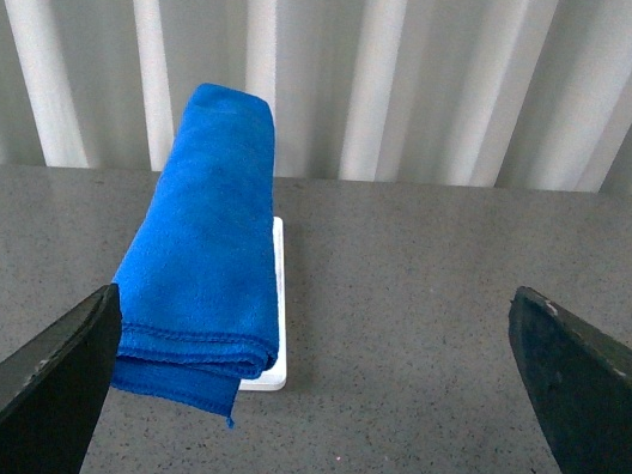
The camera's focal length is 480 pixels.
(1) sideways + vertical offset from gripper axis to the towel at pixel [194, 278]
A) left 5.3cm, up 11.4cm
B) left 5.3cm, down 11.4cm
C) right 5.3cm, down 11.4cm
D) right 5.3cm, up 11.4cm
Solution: B
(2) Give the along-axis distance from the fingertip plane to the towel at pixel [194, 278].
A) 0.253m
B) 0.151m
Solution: B
